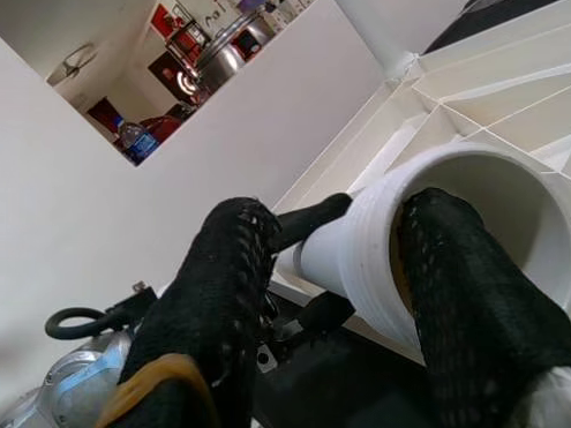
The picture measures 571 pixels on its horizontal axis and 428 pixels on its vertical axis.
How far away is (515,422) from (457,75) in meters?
0.437

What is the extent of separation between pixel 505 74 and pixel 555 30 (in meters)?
0.047

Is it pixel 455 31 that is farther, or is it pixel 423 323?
pixel 455 31

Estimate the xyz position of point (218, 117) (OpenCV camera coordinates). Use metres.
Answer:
(-0.154, -0.222, 1.069)

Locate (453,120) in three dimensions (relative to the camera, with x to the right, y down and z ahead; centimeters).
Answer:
(14.5, -8.0, 39.5)

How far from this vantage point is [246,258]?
3.07 inches

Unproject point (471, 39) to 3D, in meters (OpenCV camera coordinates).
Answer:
(0.177, -0.165, 0.434)

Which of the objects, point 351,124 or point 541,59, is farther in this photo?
point 351,124

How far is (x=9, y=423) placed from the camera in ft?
0.843

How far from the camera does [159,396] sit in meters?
0.066

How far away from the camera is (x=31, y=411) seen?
25.6 centimetres

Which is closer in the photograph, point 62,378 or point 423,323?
point 423,323

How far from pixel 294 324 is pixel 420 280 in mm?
178

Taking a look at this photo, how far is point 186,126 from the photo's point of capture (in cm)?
103.9

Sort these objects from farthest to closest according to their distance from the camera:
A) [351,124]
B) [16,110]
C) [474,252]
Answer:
[16,110]
[351,124]
[474,252]

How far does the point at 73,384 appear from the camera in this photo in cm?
25.1

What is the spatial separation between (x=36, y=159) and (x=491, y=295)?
102.8 cm

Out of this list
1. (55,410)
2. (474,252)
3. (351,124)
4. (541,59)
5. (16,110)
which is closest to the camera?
(474,252)

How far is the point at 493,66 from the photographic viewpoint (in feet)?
1.330

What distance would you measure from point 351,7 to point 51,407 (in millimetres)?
475

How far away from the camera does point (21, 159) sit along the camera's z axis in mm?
928

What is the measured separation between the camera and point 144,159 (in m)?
1.017

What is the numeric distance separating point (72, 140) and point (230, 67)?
15.60 inches
